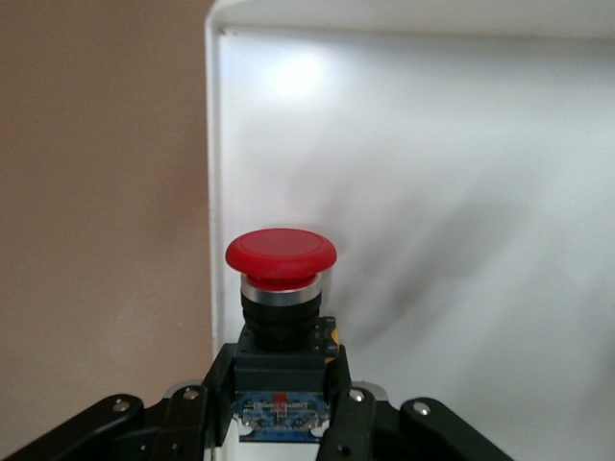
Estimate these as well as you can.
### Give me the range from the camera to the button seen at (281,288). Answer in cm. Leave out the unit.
12.6

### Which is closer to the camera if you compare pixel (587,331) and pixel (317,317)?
pixel (317,317)

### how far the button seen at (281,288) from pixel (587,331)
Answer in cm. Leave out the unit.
23.5

